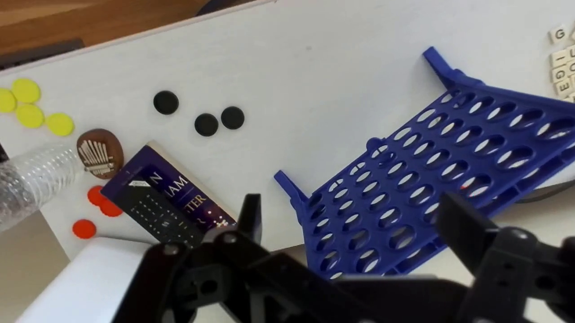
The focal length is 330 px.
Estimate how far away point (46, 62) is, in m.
0.42
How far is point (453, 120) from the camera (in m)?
0.34
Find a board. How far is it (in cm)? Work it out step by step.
Pixel: (431, 175)
Endpoints: (303, 238), (520, 92)
Size in pixels = √((520 - 303)² + (238 - 92)²) = 262 px
Real size ≈ 25.7 cm
Distance = focal length · real size / size in pixels = 330 · 25.7 / 262 = 32.4 cm
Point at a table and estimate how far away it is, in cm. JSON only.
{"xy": [314, 99], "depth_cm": 45.3}
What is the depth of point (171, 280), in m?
0.09
